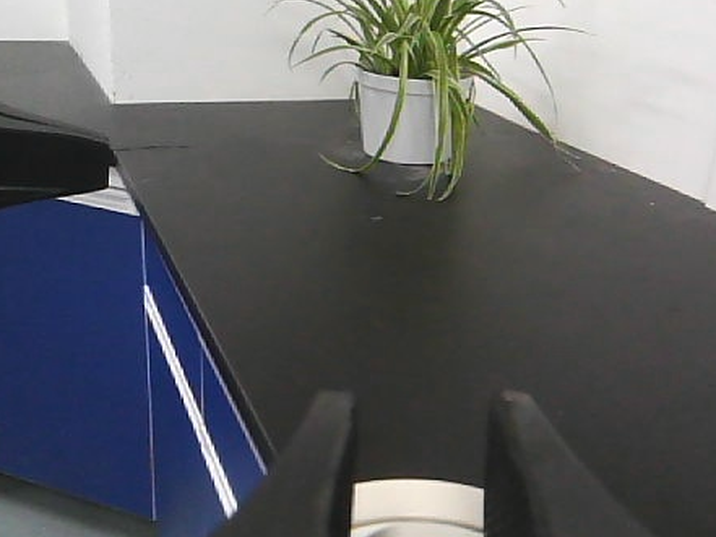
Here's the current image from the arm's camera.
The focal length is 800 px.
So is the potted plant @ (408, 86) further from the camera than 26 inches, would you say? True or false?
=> True.
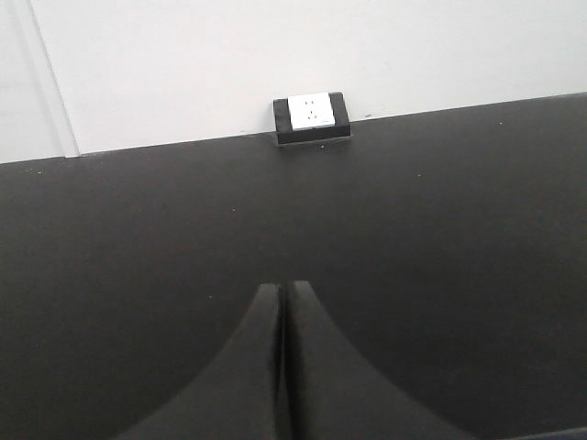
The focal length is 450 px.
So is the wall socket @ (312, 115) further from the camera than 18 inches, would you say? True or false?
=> True.
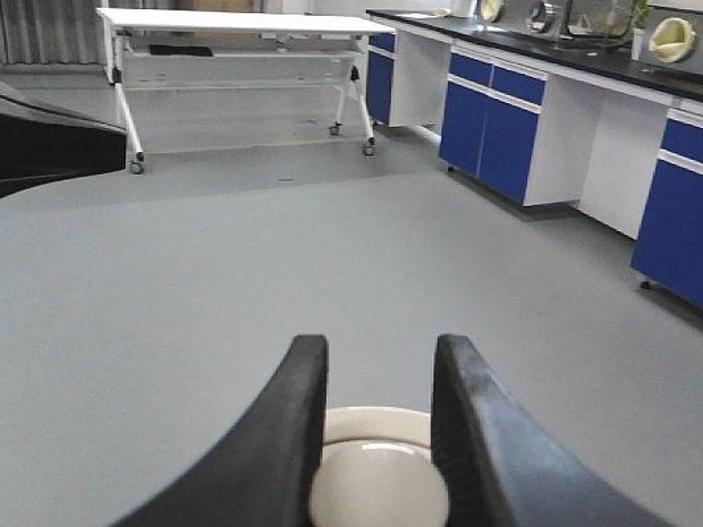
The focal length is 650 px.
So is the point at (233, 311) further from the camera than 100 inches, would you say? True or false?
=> False.
